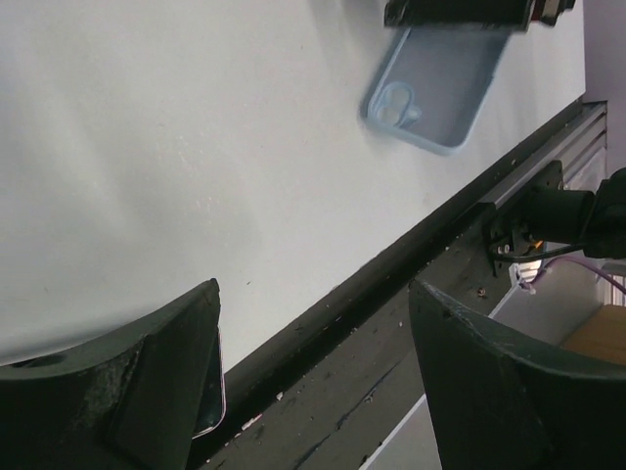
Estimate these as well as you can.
need to line the fingers up with the blue case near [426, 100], which way, left or right? Answer: Right
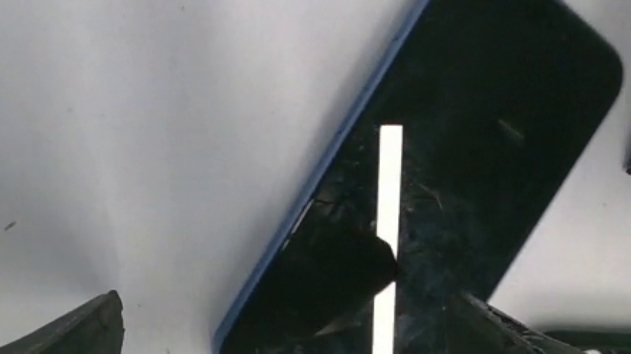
need to line the fingers up with the blue-edged phone near [493, 86], which way, left or right? Answer: Right
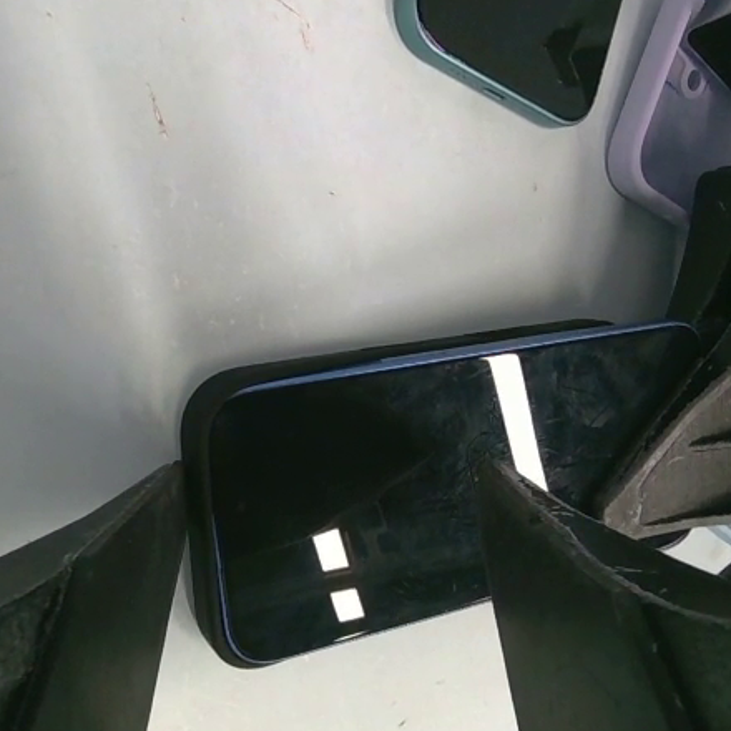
need to line the fingers up with the blue-edged phone near [525, 44], which way, left or right? Answer: Right
